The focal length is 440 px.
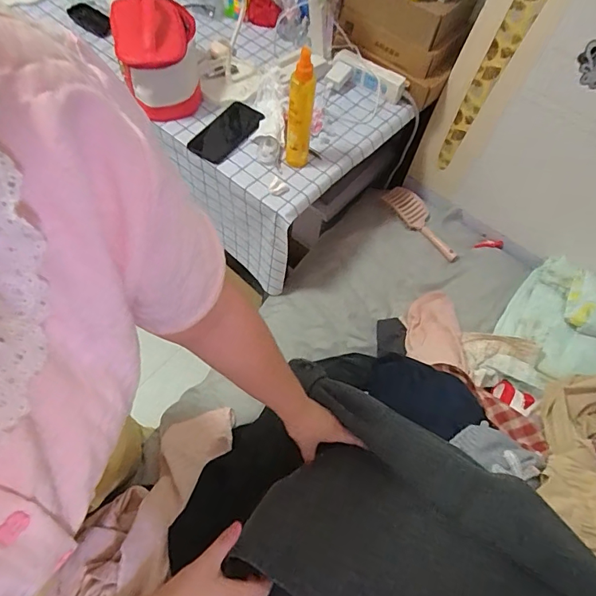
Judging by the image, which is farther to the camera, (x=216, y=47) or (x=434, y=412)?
(x=216, y=47)

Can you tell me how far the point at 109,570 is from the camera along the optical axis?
0.63m

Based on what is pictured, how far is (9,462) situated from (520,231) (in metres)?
1.11

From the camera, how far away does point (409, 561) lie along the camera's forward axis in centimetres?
48.9

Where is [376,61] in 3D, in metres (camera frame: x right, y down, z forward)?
(0.166, -0.503, 0.938)

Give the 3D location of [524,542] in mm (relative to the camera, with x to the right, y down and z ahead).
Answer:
(253, 273, 494)

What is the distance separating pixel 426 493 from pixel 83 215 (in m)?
0.48

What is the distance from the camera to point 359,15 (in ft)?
2.99

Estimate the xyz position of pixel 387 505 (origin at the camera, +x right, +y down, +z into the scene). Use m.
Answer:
(0.108, 0.249, 0.531)

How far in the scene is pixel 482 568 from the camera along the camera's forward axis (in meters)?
0.49

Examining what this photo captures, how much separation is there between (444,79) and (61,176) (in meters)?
0.88

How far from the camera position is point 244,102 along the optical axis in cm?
89.8

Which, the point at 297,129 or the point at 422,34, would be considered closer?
the point at 297,129

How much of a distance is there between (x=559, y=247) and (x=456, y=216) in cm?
24.6

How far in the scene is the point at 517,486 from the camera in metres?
0.54

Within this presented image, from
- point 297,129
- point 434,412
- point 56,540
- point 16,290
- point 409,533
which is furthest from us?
point 297,129

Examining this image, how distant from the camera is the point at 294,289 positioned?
99.4 centimetres

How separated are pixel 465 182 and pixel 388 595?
893mm

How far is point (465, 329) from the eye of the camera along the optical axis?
3.132 ft

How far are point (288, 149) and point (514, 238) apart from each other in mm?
619

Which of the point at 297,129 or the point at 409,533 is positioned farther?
the point at 297,129

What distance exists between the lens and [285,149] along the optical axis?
0.83m

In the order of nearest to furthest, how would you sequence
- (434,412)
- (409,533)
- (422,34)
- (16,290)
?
(16,290)
(409,533)
(434,412)
(422,34)
